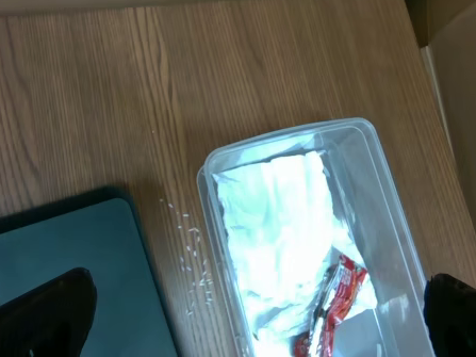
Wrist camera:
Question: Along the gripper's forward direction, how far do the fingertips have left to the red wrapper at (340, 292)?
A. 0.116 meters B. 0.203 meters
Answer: B

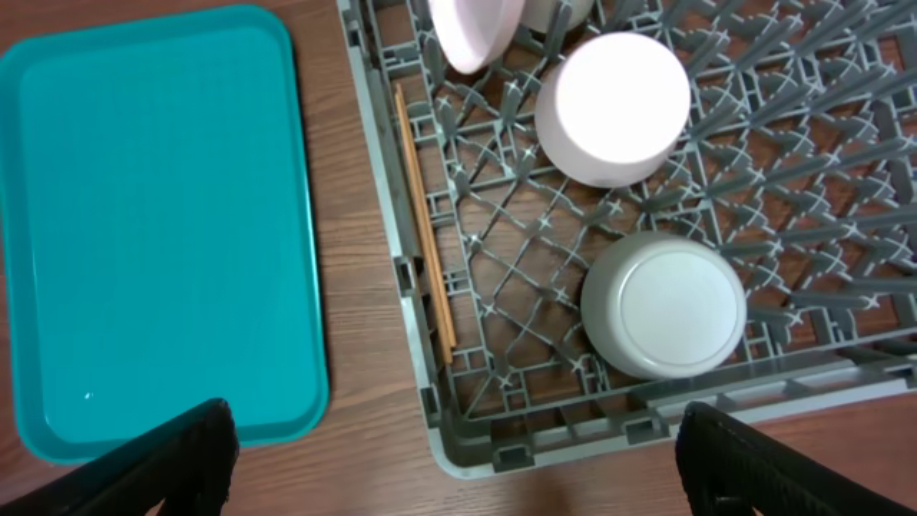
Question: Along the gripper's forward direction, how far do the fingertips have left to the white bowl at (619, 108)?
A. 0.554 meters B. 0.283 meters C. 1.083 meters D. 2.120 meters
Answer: B

